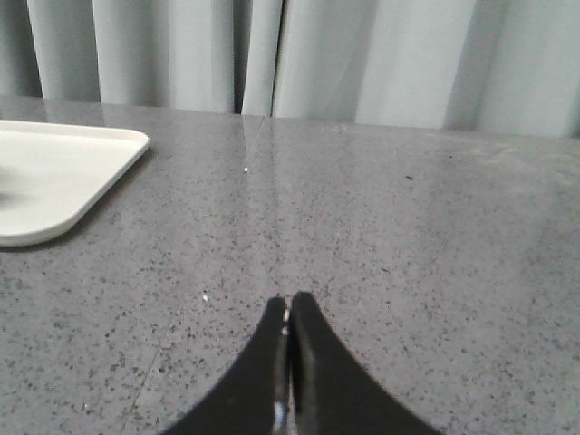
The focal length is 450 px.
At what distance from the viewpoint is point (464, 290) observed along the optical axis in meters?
0.278

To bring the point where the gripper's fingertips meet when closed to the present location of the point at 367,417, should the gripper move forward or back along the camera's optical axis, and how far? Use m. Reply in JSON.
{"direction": "back", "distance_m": 0.053}

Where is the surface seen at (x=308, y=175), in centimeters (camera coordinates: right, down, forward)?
(2.1, -3.1, 43.3)

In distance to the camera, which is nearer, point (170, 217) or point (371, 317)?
point (371, 317)

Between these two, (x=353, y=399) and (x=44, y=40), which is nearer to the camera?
(x=353, y=399)

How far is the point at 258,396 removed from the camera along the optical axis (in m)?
0.070

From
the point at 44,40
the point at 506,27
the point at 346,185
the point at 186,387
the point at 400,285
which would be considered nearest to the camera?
the point at 186,387

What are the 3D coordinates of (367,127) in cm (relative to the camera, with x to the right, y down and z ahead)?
(10.7, -10.6, 59.5)

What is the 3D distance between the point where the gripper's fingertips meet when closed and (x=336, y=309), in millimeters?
143

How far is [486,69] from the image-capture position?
585 millimetres

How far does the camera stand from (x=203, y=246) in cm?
30.6

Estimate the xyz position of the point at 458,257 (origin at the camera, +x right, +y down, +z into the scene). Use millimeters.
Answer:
(119, 35, 313)

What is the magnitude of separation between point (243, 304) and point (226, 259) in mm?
47

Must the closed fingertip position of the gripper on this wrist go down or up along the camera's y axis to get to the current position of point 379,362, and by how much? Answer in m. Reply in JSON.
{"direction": "down", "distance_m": 0.044}

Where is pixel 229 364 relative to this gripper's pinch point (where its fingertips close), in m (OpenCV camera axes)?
(-0.030, 0.043, 0.097)

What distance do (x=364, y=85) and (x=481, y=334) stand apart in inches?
16.93

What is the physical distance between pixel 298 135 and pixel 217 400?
49.2 cm

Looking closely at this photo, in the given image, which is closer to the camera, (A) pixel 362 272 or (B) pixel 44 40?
(A) pixel 362 272

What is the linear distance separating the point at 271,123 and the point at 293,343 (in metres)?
0.513

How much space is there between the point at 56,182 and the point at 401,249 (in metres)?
0.286

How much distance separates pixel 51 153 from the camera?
1.434ft

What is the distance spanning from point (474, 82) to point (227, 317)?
499 mm

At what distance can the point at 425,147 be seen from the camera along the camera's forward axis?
0.534 metres

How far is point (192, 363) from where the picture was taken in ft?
0.697

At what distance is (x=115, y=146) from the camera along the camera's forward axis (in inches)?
18.30

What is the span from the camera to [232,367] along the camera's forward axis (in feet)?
0.263

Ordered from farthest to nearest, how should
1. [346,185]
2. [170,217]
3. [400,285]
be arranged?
1. [346,185]
2. [170,217]
3. [400,285]
